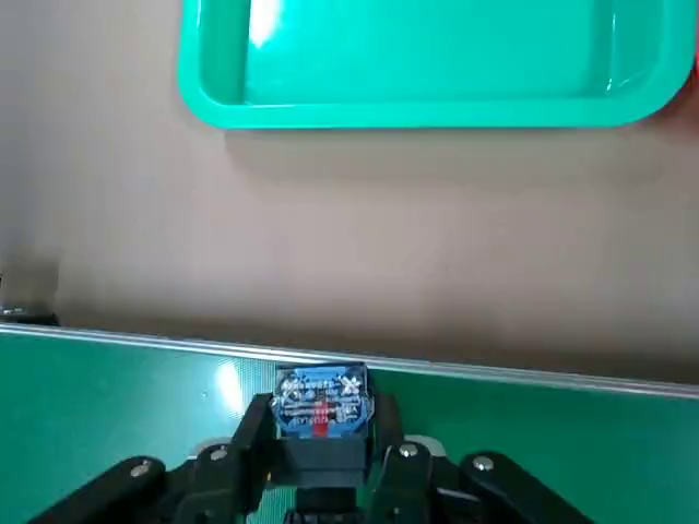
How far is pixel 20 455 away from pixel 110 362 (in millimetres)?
66

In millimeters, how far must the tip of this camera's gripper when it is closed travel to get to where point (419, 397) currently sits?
39

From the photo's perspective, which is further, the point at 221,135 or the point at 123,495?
the point at 221,135

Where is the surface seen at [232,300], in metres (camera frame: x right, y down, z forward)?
(-0.073, 0.023, 0.262)

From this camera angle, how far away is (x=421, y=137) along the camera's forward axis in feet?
0.805

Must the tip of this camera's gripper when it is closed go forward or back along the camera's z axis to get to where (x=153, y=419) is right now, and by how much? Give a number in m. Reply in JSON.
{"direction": "forward", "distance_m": 0.034}

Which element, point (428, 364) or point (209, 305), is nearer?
point (428, 364)

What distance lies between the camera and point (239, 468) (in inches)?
4.27

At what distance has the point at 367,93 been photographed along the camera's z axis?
25.1cm

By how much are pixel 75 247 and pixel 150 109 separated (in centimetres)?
10.6

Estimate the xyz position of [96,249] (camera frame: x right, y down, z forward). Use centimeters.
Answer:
(-17.1, -1.0, 28.3)

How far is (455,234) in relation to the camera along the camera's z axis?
238mm

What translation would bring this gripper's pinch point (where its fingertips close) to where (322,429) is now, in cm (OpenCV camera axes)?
(0.0, -0.3, -2.4)

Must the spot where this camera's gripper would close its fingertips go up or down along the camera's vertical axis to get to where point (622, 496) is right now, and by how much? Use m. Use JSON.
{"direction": "down", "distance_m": 0.031}

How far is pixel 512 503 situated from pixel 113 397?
0.180 m

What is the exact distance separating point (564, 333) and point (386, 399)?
0.130 m

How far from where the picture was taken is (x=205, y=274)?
26.6cm

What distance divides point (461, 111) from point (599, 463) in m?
0.164

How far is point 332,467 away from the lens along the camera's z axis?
131mm

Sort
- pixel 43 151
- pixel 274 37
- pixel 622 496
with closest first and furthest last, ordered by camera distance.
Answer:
pixel 622 496
pixel 274 37
pixel 43 151

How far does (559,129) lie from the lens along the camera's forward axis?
9.10 inches

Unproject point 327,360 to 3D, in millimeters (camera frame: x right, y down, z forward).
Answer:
(-10, 42, 185)

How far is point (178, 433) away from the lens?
0.614 ft

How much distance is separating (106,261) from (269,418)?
20.2cm

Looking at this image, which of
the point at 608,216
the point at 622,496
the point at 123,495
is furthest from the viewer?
the point at 608,216

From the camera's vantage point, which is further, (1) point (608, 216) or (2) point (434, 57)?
(2) point (434, 57)

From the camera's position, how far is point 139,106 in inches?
11.18
